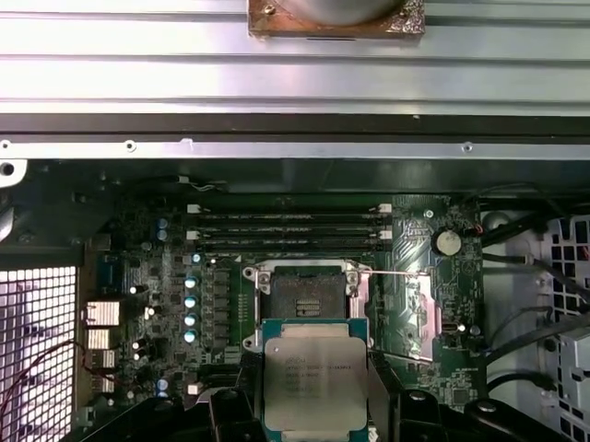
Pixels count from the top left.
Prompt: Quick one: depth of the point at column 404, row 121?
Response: The depth is 5.9 in.

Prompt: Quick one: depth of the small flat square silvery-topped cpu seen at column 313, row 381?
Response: The depth is 5.9 in.

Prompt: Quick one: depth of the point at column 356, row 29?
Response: The depth is 12.7 in.

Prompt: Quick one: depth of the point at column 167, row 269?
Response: The depth is 11.5 in.

